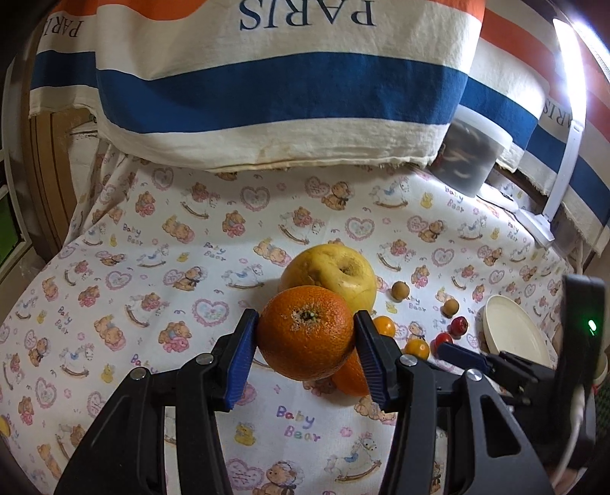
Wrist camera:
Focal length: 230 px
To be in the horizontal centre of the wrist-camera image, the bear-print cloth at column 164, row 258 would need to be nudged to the right.
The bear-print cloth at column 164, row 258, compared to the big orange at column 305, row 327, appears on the left side in the image.
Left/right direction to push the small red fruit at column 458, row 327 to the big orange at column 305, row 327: left.
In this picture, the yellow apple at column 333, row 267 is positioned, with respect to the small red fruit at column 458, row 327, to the left.
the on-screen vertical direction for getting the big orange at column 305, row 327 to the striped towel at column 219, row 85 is up
